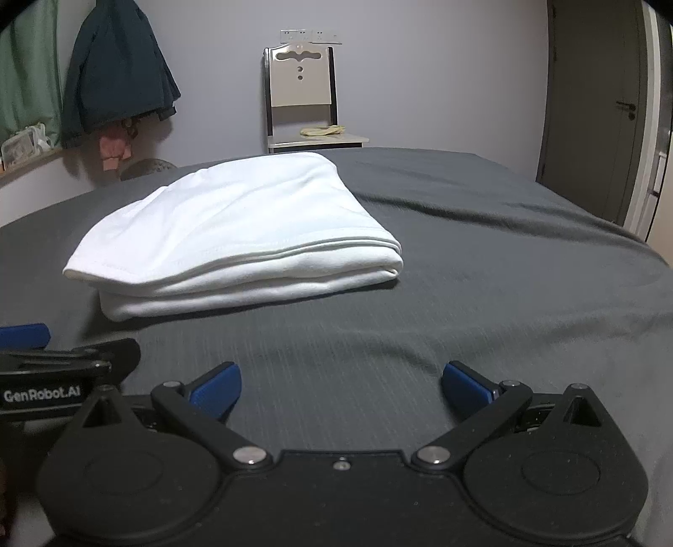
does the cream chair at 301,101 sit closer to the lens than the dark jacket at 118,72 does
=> no
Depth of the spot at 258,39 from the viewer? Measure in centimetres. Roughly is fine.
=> approx. 126 cm
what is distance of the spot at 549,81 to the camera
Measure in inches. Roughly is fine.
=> approx. 67 in
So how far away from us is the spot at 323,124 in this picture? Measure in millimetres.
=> approx. 1600 mm
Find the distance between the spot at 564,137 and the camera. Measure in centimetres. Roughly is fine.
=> approx. 176 cm
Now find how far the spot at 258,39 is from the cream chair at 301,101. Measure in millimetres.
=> approx. 461 mm
